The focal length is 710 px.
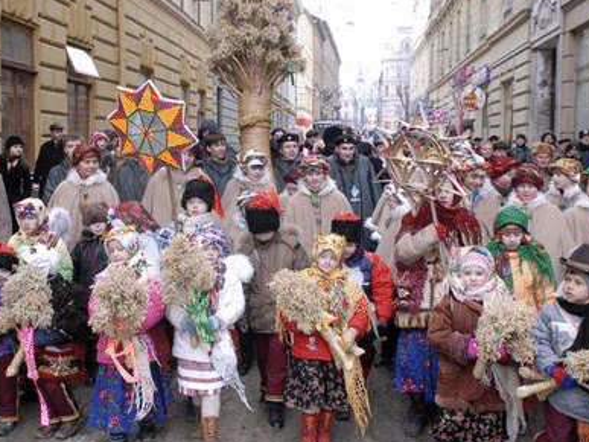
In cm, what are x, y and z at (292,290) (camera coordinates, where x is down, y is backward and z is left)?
(40, -414, 1)

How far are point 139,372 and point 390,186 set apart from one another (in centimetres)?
306

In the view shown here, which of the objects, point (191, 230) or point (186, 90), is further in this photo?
point (186, 90)

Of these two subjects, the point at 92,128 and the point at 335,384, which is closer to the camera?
the point at 335,384

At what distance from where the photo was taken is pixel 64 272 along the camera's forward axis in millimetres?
4875

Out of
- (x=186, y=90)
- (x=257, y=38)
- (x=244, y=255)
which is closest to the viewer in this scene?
(x=244, y=255)

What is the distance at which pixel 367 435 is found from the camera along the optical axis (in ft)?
15.7

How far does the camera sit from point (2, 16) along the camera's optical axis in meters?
10.8

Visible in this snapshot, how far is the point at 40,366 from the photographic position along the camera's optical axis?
4622 millimetres

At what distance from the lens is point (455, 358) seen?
4017 mm

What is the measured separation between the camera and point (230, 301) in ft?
14.5

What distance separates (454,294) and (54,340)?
2555 mm

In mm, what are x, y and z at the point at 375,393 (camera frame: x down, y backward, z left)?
(1328, -5540, -616)

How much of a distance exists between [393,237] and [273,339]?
1338mm

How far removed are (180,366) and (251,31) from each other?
6357mm

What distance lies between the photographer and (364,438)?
4.74 metres

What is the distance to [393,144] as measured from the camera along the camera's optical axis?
4.89 m

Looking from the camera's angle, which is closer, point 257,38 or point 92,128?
point 257,38

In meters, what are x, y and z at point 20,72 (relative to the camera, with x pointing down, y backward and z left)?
(-2.51, -11.73, 4.63)

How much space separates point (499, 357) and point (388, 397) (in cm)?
184

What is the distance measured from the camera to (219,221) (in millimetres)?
6297

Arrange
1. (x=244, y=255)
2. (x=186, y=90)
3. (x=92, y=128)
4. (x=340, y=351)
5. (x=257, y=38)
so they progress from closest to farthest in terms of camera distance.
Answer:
(x=340, y=351), (x=244, y=255), (x=257, y=38), (x=92, y=128), (x=186, y=90)

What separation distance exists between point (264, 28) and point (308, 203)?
14.0 feet
